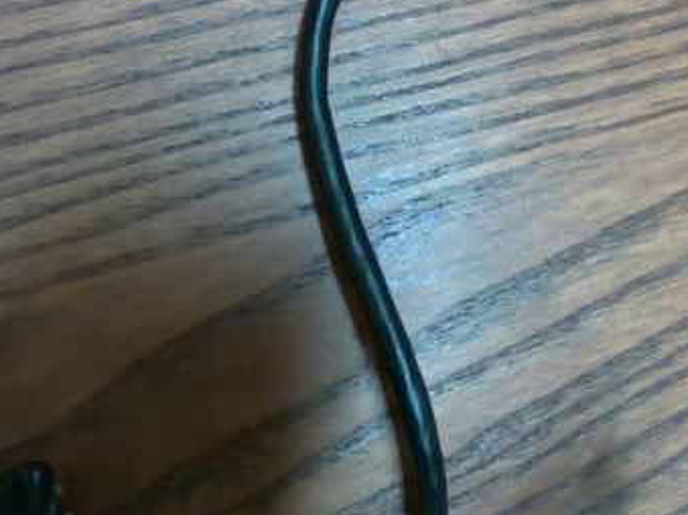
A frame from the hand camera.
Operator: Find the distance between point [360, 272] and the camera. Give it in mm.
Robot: Around 106 millimeters
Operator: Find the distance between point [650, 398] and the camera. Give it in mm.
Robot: Around 113 millimeters
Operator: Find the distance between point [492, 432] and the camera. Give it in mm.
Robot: Around 109 millimeters
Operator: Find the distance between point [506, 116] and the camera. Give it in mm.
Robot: Around 112 millimeters
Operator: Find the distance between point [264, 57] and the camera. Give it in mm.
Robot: Around 108 millimeters
